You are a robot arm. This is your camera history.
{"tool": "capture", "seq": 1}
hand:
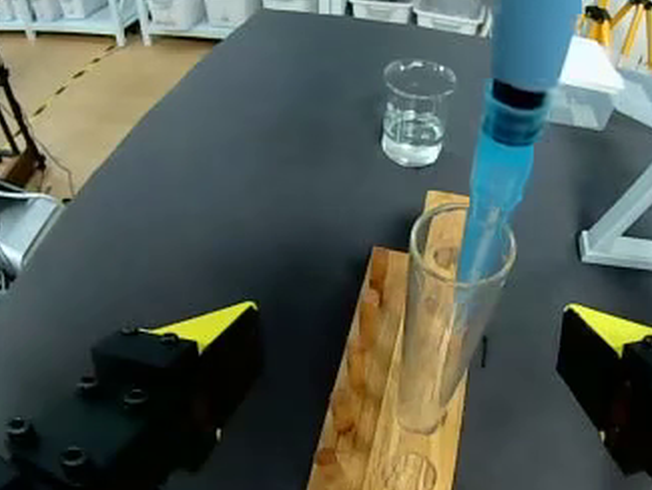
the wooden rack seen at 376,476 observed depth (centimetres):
15.6
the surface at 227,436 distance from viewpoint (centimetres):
24.9
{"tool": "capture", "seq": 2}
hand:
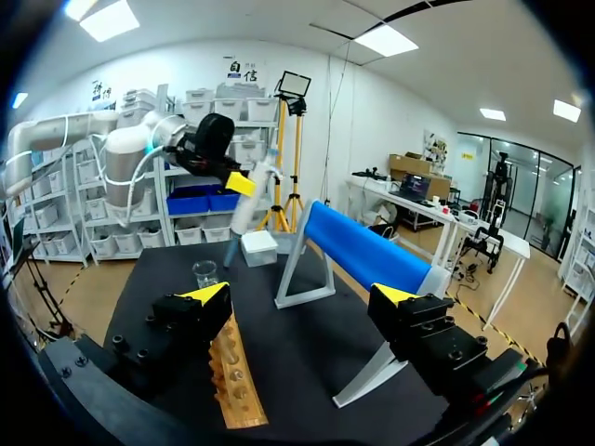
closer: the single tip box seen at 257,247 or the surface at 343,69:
single tip box seen at 257,247
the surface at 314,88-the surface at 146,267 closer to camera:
surface at 146,267
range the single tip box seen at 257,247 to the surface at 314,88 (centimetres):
245.3
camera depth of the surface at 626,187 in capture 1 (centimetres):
35.1
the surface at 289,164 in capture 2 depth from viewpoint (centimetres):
239.9
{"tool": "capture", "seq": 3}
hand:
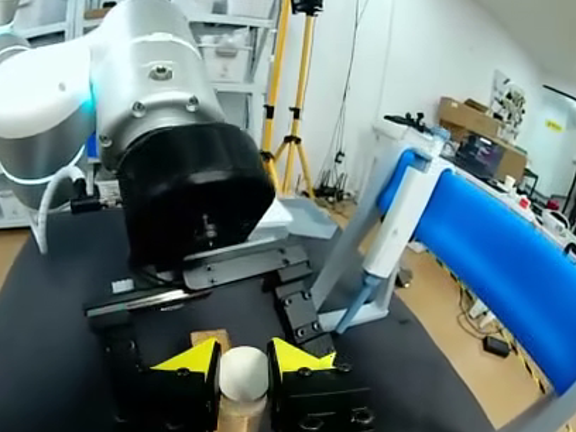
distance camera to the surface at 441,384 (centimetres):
33.2
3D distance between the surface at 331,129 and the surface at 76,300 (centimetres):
247.9
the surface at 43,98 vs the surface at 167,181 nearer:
surface at 167,181
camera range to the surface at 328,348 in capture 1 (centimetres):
28.5
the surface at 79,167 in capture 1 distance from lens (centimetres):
154.8
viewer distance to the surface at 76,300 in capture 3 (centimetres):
35.3
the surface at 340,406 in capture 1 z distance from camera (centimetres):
24.4
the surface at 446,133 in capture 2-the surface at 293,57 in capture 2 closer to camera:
surface at 293,57 in capture 2
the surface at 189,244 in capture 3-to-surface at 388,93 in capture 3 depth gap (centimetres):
245.8
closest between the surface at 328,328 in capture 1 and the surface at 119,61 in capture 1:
surface at 328,328 in capture 1
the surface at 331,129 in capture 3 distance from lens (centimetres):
255.4
